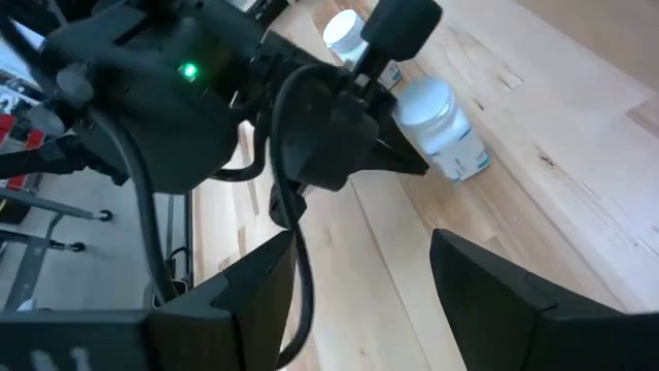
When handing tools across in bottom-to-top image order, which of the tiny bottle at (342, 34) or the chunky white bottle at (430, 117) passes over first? the chunky white bottle
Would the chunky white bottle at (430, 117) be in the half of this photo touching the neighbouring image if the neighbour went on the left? no
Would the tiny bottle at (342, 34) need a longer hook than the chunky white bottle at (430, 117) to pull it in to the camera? yes
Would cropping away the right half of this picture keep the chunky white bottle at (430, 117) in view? no
